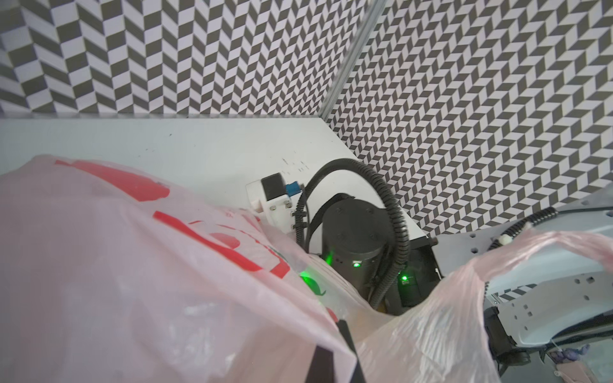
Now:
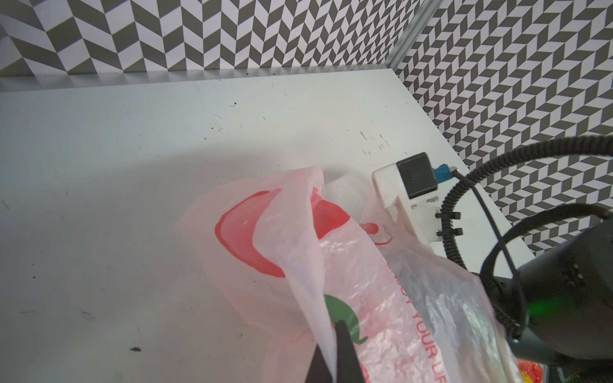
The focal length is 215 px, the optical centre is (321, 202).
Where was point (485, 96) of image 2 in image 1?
[389, 135]
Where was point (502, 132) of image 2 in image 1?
[406, 160]
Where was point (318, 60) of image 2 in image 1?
[253, 110]
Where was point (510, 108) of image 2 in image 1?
[408, 143]
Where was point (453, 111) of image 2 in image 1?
[371, 147]
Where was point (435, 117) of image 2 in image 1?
[360, 153]
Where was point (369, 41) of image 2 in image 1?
[297, 98]
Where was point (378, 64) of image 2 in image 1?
[311, 115]
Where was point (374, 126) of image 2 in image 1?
[298, 157]
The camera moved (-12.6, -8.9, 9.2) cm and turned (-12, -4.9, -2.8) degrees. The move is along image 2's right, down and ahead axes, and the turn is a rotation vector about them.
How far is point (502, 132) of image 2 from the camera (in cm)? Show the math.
In image 1: (406, 160)
Lens distortion: small
Without the rotation = (406, 160) rotated by (12, 4.9, 2.8) degrees = (438, 113)
Shift in x = 438 - 502 = -64 px
Pixels from centre = 438 - 321 = 117 px
Depth = (focal length * move right - pixels from centre * move ahead) / shift = (215 * (-12.6) - 117 * 9.2) / (-64) = (-2709 - 1076.4) / (-64) = -3785.4 / (-64) = 59.1 cm
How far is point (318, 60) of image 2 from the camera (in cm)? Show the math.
In image 1: (253, 110)
Lens distortion: small, but non-square pixels can throw off triangulation
Depth by eye ≈ 47.2 cm
